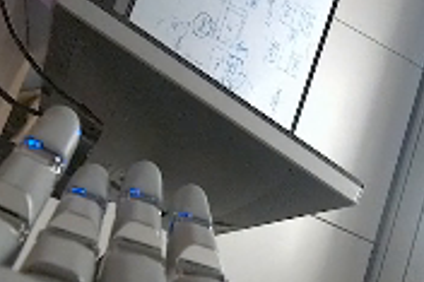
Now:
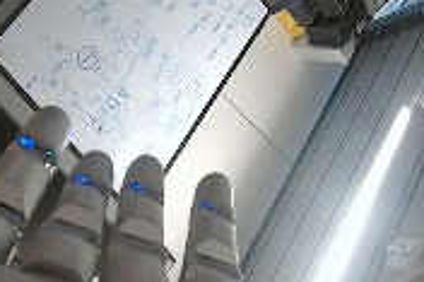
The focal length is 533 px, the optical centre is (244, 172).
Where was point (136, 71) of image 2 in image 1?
[248, 23]
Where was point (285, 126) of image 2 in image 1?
[406, 30]
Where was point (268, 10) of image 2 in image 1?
out of view
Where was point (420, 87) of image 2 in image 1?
out of view
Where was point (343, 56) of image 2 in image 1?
out of view
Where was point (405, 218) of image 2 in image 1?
out of view
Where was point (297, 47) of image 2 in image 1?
out of view
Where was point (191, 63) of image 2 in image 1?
out of view
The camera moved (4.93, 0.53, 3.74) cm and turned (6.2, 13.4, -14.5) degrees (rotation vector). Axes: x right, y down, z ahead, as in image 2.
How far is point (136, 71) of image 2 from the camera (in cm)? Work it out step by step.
Match in image 1: (248, 23)
Lens distortion: small, but non-square pixels can throw off triangulation
Estimated depth ~ 204.0 cm
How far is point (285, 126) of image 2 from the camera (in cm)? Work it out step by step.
Match in image 1: (406, 30)
Lens distortion: small, but non-square pixels can throw off triangulation
Estimated depth ~ 267.1 cm
